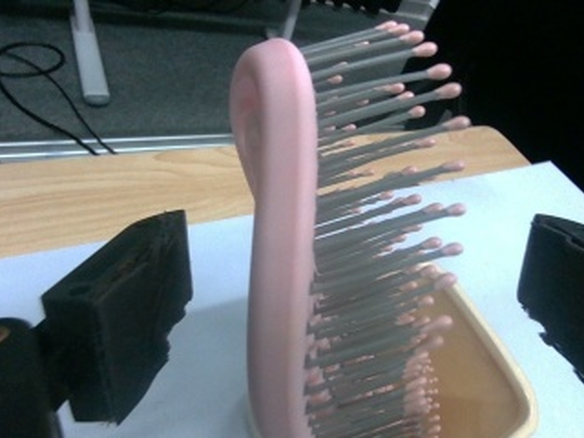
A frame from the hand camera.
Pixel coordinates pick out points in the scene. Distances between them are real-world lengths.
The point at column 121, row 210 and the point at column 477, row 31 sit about 1.285 metres from each other.
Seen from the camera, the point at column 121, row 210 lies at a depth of 0.293 metres.
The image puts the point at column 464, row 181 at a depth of 0.422 metres.
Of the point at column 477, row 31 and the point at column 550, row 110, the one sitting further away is the point at column 477, row 31.
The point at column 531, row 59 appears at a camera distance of 1.060 metres.
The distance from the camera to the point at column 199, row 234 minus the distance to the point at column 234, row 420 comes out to 0.070 metres.
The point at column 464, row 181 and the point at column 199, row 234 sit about 0.293 metres from each other.
